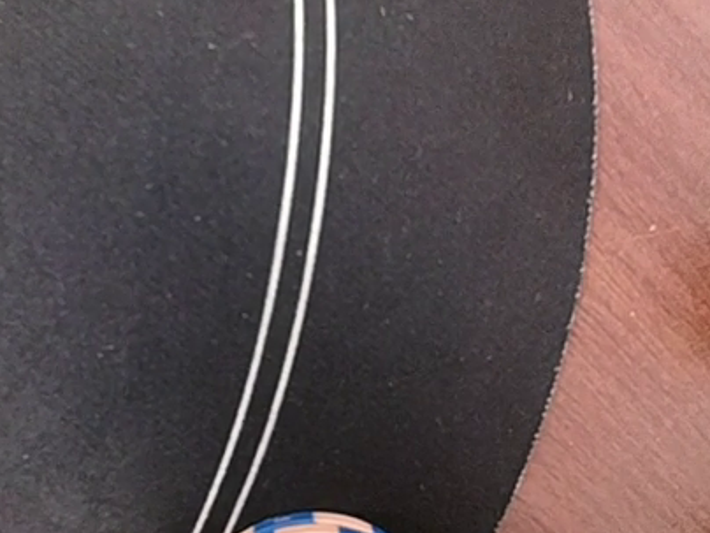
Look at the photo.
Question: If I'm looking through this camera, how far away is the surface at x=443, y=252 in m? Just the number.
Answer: 0.095

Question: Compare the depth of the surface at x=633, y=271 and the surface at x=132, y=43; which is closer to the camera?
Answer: surface at x=132, y=43

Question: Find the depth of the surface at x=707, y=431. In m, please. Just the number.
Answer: 0.111

